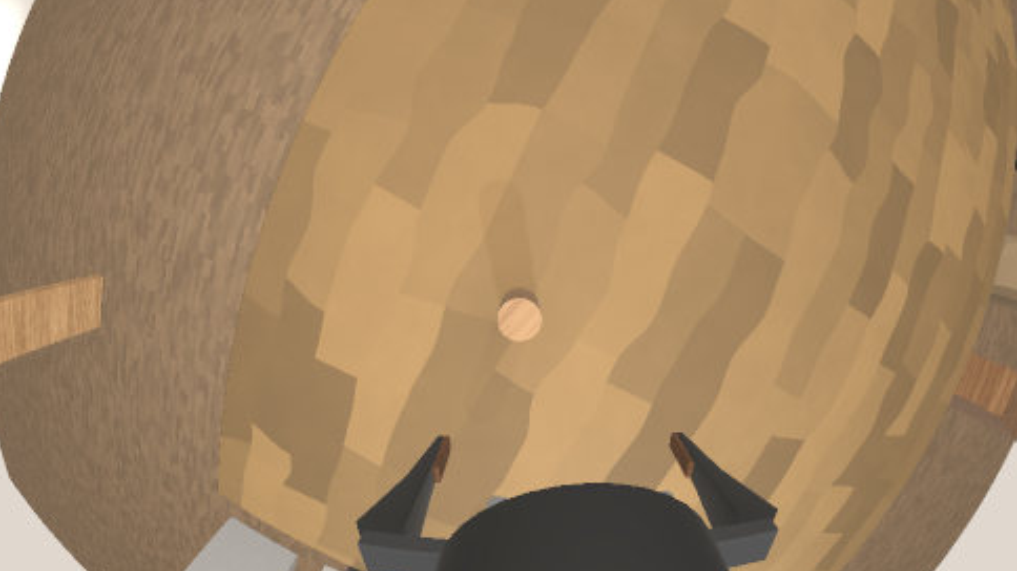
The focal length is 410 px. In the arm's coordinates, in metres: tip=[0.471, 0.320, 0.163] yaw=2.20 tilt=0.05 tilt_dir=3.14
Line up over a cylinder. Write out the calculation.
Cylinder: pixel (520, 313)
Spot straight below the gripper: (538, 320)
Error right in the picture ~ -0.015 m
Error up in the picture ~ 0.016 m
Picture right, in the arm's axes = (cos(yaw), sin(yaw)) = (cos(2.20), sin(2.20)) = (-0.589, 0.808)
Picture up, in the arm's axes = (-sin(yaw), cos(yaw)) = (-0.808, -0.589)
Move = error right * picture right + error up * picture up = -0.015 * (-0.589, 0.808) + 0.016 * (-0.808, -0.589) = (-0.004, -0.022) m
New position = tip + move = (0.471, 0.320) + (-0.004, -0.022) = (0.467, 0.298) m
Length of the move = sqrt((-0.004)**2 + (-0.022)**2) = 0.022 m
Already lined up (within 0.02 m)? 0.022 >= 0.02, so no
